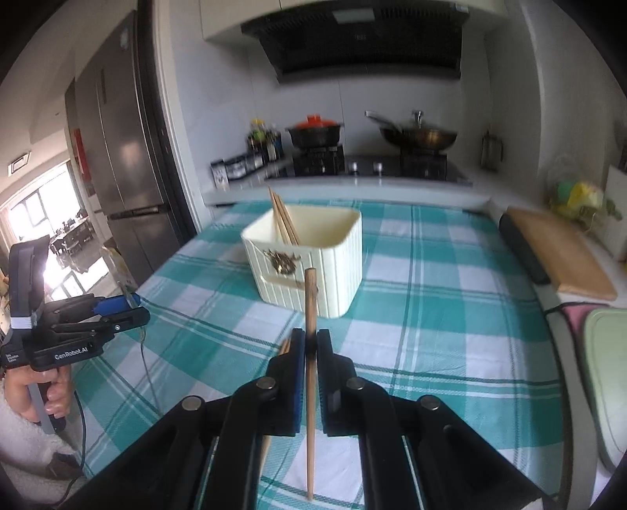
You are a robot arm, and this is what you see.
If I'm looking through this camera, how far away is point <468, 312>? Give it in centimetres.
31.9 centimetres.
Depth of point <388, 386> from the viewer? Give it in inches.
Its depth is about 10.1 inches.
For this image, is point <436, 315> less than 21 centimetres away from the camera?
no
